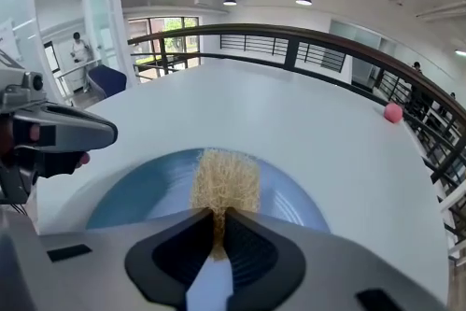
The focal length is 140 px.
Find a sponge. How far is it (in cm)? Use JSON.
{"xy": [225, 178], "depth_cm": 11.3}
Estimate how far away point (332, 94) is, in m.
0.477
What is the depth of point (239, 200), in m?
0.112
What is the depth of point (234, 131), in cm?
29.3
